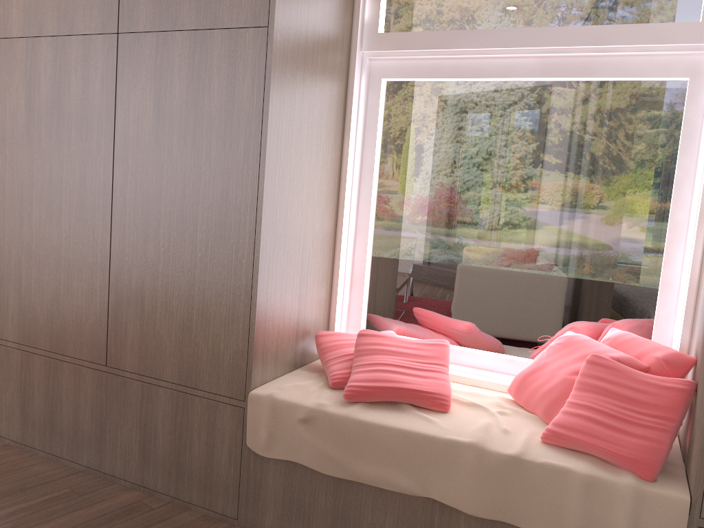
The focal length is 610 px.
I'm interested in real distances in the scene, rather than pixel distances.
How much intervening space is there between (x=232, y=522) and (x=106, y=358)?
83 cm

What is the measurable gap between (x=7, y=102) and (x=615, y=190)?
8.31 feet

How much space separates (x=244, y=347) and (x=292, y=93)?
94 cm

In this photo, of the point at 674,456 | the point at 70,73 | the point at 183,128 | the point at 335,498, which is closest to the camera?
the point at 674,456

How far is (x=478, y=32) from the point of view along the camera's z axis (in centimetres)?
240

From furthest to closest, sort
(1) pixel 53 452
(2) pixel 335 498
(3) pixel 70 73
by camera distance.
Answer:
(1) pixel 53 452
(3) pixel 70 73
(2) pixel 335 498

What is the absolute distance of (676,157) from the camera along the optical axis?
2.22m

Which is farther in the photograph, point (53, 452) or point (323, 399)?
point (53, 452)

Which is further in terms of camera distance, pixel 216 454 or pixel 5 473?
pixel 5 473

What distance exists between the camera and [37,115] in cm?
255

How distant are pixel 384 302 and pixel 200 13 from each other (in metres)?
1.39

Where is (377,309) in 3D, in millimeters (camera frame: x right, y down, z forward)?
(117, 204, 2756)

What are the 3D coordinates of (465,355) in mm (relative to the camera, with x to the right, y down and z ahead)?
(479, 389, 2581)

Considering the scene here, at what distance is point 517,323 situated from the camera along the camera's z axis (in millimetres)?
2500

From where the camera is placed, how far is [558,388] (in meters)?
2.06

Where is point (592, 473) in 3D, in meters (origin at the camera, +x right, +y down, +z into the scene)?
(0.69, 0.60, 1.73)

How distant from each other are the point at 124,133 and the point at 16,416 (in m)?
1.41

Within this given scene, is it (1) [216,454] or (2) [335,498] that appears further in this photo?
(1) [216,454]

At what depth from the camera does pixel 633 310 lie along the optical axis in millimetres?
2316

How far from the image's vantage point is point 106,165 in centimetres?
241

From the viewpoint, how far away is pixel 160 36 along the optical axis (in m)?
2.26

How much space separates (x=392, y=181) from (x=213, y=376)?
1.12m

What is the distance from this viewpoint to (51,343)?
8.59 feet
